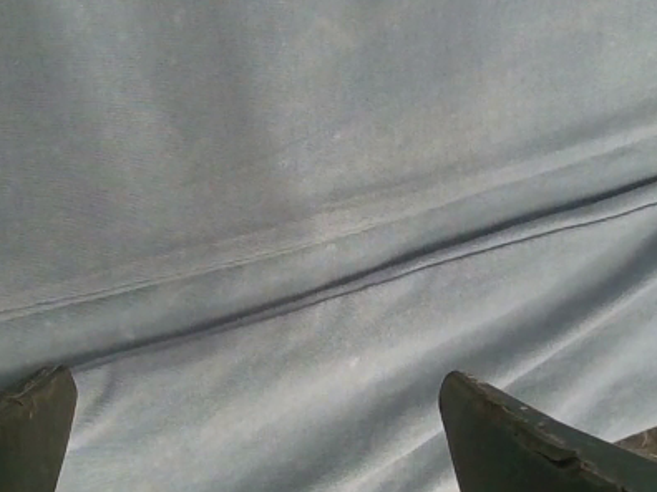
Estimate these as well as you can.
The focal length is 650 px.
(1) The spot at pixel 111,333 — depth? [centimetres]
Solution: 19.7
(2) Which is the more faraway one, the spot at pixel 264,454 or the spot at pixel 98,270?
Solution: spot at pixel 264,454
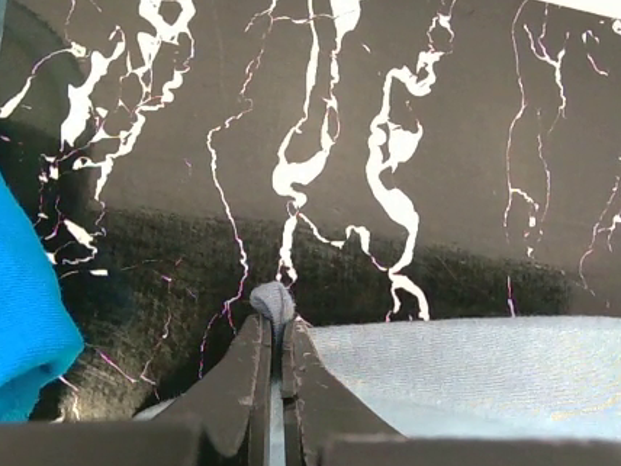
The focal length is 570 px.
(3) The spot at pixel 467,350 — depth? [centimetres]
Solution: 23.8
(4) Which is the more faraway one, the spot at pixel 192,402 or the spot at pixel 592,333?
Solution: spot at pixel 592,333
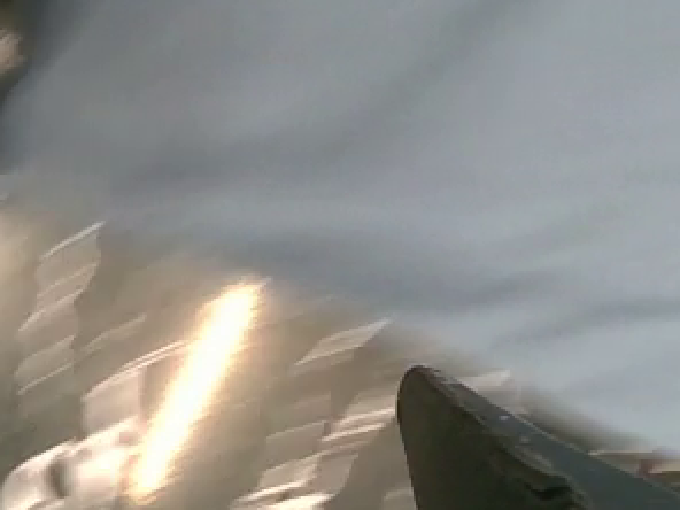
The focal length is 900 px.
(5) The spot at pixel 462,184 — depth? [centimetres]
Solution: 26.5
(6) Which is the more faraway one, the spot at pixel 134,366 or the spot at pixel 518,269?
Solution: spot at pixel 518,269
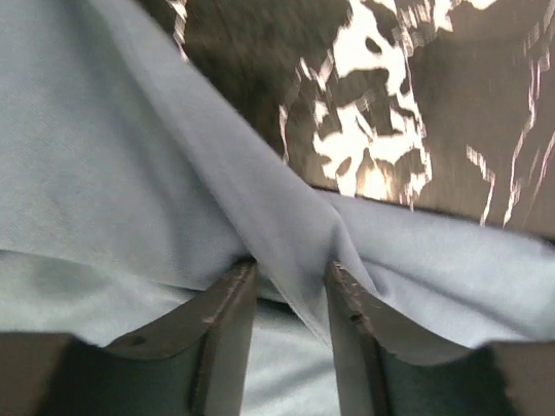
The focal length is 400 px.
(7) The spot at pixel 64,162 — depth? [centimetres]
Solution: 12.3
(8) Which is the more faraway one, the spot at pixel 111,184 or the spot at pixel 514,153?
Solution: spot at pixel 514,153
